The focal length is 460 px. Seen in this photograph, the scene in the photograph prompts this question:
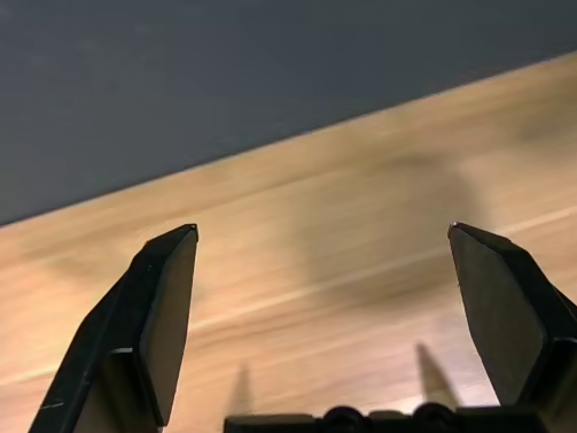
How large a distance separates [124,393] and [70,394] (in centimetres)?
1.3

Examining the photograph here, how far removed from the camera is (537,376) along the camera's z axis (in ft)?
0.260

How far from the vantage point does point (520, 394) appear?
84 mm

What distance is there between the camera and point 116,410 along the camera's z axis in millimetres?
79

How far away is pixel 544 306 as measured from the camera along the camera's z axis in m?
0.081

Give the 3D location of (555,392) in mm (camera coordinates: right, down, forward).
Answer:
(49, 32, 79)

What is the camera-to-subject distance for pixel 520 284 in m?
0.088

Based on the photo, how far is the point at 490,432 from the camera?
0.191 ft

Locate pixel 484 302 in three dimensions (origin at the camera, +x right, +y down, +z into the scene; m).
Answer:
(0.046, 0.020, 0.103)

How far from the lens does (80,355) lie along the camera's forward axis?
7.7 cm

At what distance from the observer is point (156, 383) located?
3.36 inches

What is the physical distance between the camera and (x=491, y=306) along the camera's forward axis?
0.326 ft

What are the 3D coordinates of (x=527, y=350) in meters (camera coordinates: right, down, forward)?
(0.045, 0.025, 0.082)
